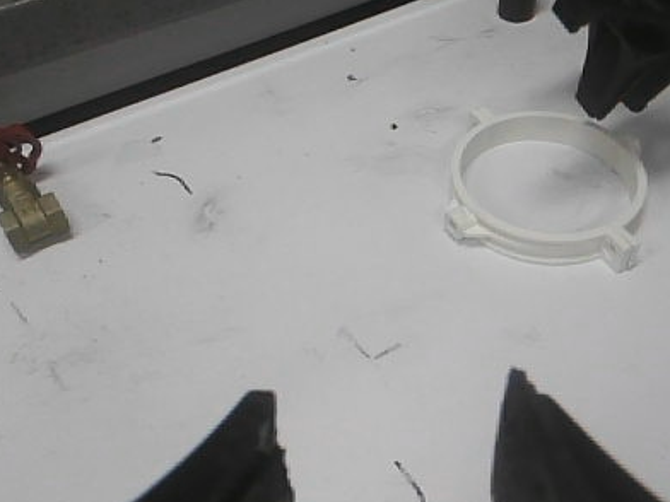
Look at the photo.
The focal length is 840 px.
Q1. Judging by depth only, is the point at (458, 116) nearer to the viewer than the point at (525, 391)? (yes/no)
A1. no

Q2. Let me check the distance from the point at (525, 391) to the point at (436, 52). I need it in centimeters. A rough figure will do.
A2. 55 cm

Q3. Distance between the point at (269, 41) and the point at (393, 374) please
I need it in centimeters. A rough figure will do.
A3. 33 cm

